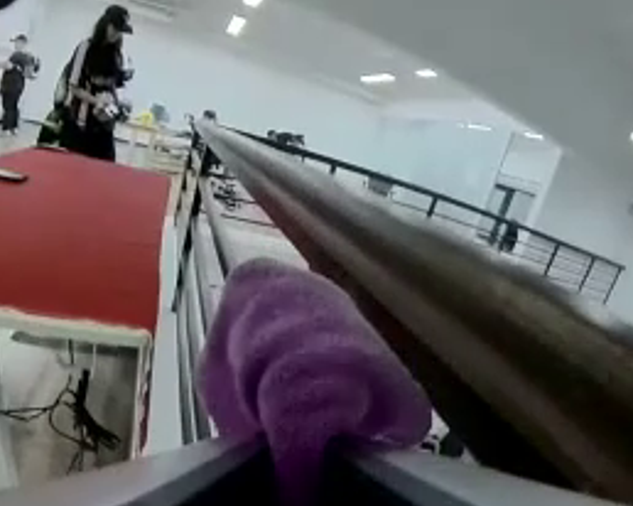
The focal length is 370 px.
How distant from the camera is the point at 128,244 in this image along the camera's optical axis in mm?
662

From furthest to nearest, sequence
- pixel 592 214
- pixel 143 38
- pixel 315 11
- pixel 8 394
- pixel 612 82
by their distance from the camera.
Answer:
pixel 143 38
pixel 592 214
pixel 612 82
pixel 315 11
pixel 8 394

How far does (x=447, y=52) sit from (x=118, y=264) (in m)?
3.46

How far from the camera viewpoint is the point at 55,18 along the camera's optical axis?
5.58 m

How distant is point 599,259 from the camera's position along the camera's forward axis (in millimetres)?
5279

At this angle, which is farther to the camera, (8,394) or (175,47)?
(175,47)

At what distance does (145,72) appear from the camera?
645.2 cm

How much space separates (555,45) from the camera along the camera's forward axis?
122.60 inches

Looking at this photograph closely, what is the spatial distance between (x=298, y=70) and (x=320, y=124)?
1242 millimetres

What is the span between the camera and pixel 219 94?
7.01 metres

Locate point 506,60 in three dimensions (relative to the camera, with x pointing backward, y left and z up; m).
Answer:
(-3.201, -1.889, 1.902)

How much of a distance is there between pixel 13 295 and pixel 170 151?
5.80 metres

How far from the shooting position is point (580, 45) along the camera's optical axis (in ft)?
10.20

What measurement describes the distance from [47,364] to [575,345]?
1.68 meters

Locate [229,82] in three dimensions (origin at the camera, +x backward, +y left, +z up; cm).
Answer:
(-697.4, 175.1, 346.5)

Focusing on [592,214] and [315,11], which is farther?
[592,214]

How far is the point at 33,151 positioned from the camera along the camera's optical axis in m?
1.12

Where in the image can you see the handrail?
(614, 389)
